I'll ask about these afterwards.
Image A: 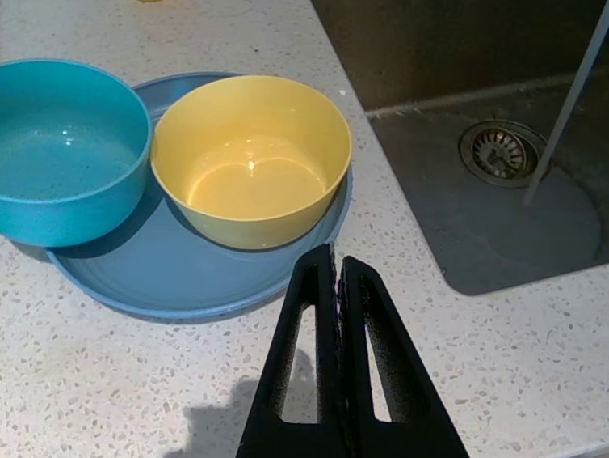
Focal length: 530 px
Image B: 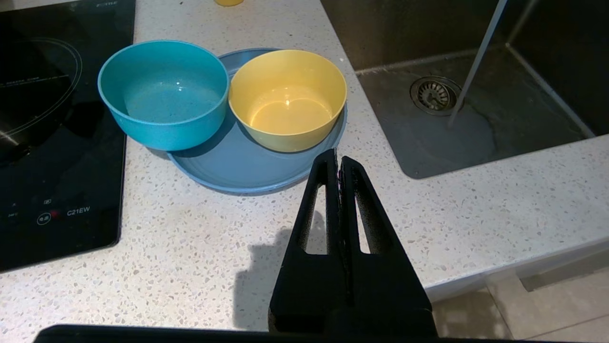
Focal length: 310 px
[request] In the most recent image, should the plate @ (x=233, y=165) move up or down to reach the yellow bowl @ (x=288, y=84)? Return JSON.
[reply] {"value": "up"}
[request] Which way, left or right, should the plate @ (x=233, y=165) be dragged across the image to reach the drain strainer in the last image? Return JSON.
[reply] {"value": "right"}
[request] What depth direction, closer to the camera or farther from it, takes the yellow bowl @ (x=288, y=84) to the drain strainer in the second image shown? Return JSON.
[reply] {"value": "farther"}
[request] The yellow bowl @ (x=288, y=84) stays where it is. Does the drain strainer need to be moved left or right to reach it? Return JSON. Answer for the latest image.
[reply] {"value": "left"}
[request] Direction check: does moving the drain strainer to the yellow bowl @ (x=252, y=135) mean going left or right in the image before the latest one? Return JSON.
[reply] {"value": "left"}
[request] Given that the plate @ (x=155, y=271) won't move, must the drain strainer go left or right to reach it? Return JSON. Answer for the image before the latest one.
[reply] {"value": "left"}
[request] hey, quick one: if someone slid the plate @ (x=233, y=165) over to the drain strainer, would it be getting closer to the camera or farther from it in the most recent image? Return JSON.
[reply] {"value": "farther"}
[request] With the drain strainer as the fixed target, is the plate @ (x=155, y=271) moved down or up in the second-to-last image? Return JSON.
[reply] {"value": "up"}
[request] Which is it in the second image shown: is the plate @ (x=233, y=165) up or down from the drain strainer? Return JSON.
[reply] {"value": "down"}
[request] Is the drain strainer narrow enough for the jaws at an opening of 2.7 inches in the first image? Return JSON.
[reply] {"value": false}
